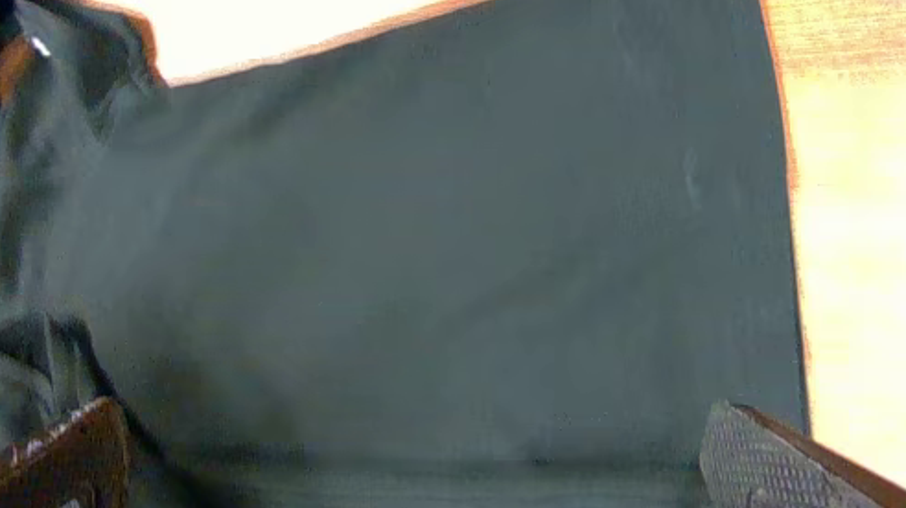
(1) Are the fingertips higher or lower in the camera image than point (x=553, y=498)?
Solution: higher
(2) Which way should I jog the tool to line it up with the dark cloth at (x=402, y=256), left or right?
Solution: left
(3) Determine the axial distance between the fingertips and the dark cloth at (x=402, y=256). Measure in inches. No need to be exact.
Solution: 9
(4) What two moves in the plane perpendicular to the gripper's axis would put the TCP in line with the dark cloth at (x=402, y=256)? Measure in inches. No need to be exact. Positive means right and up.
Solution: [-1, -3]
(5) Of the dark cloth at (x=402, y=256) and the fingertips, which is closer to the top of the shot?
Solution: the dark cloth at (x=402, y=256)
